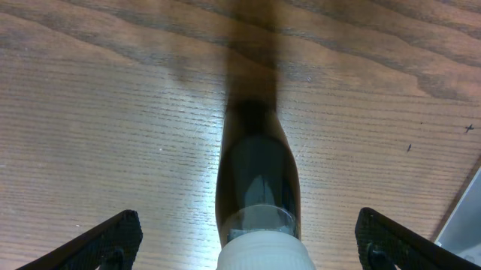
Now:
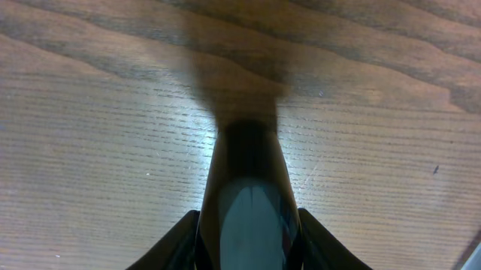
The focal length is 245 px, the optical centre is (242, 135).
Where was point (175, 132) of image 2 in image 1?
[185, 111]
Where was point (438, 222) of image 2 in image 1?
[413, 196]
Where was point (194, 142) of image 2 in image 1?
[201, 120]
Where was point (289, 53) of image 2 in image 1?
[282, 44]
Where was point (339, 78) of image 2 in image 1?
[324, 66]
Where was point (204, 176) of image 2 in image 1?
[209, 150]
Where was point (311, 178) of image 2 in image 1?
[302, 155]
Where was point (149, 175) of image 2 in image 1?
[161, 150]
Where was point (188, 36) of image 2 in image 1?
[198, 29]
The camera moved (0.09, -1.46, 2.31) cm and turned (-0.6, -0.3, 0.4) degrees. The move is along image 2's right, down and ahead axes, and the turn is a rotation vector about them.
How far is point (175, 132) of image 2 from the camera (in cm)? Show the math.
Same point in image 1: (185, 111)
Lens distortion: small
With the camera's turn undone = (185, 111) rotated by (0.6, 0.3, -0.4) degrees = (186, 109)
Shift in y = 109 − 132 = -23 px
Pixels from centre = 109 − 135 = -26 px
Depth = (focal length × move down − pixels from centre × move ahead) ÷ shift = (245 × (-1.46) − (-26) × 2.31) ÷ (-23) = (-357.7 − (-60.06)) ÷ (-23) = -297.64 ÷ (-23) = 12.9 cm
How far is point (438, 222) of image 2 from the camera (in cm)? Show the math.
Same point in image 1: (413, 196)
Lens distortion: small
With the camera's turn undone = (413, 196) rotated by (0.6, 0.3, -0.4) degrees = (415, 192)
Shift in y = 192 − 222 = -30 px
Pixels from centre = 192 − 135 = 57 px
Depth = (focal length × move down − pixels from centre × move ahead) ÷ shift = (245 × (-1.46) − 57 × 2.31) ÷ (-30) = (-357.7 − 131.67) ÷ (-30) = -489.37 ÷ (-30) = 16.3 cm
